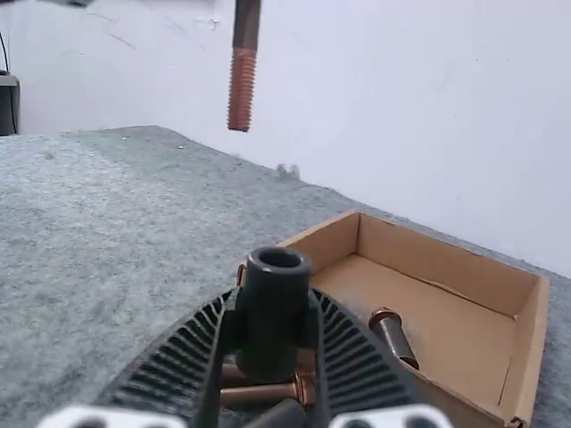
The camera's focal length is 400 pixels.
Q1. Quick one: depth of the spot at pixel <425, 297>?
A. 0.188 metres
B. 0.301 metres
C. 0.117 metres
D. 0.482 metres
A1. B.

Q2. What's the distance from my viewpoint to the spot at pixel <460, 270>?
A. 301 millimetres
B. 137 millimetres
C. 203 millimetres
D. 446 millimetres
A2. A.

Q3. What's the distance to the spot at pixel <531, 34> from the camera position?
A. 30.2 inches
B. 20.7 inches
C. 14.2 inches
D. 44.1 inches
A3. C.

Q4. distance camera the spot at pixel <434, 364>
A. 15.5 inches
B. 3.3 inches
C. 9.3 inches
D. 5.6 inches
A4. C.

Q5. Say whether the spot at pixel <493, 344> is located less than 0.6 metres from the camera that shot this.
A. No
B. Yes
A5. B.

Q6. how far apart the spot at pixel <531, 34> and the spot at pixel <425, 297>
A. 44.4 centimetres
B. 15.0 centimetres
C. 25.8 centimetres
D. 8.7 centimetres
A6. C.

